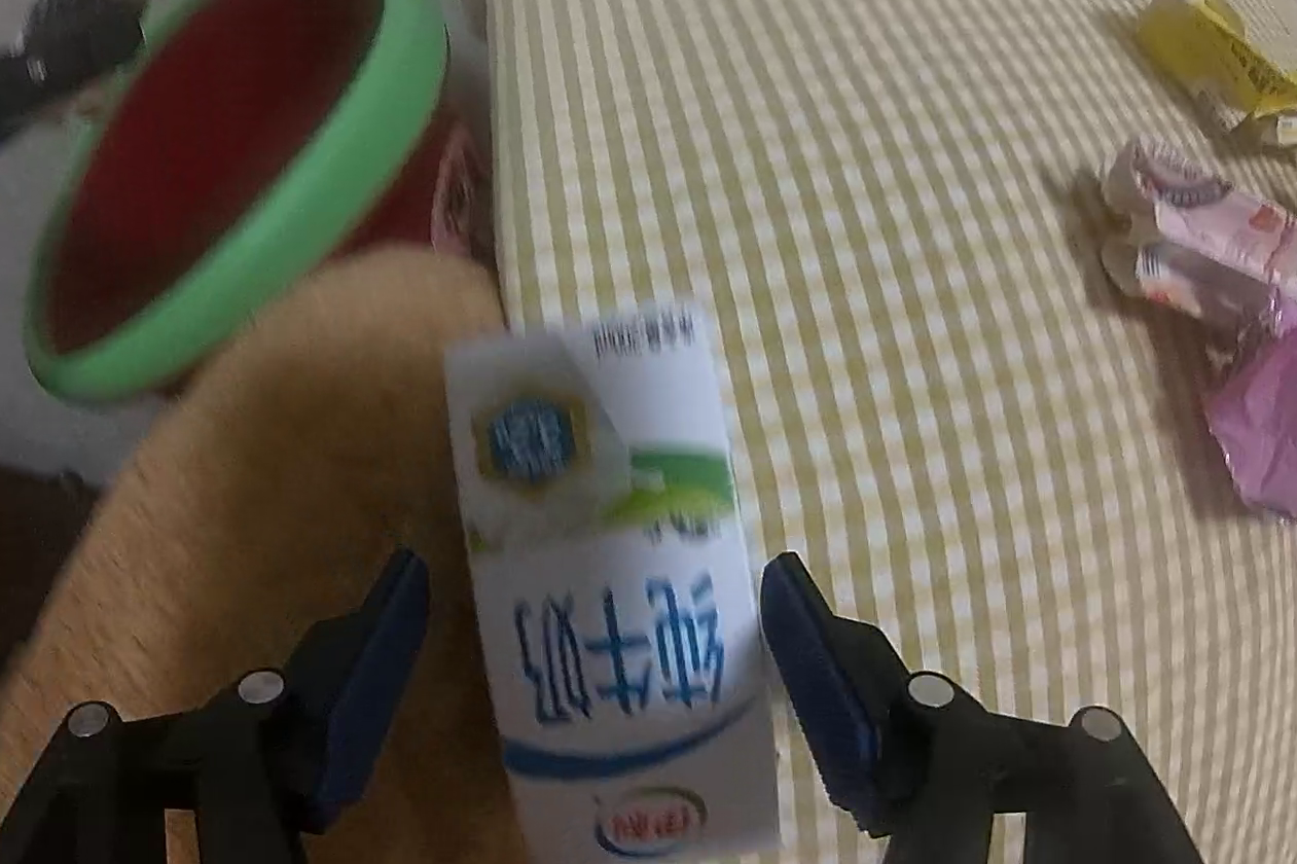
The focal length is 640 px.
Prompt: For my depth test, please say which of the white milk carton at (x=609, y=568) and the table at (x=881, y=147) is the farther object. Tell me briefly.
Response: The table, by depth.

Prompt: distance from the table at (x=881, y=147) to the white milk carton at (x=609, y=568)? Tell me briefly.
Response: Close to 11.0 centimetres.

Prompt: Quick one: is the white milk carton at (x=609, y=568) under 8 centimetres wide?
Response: yes

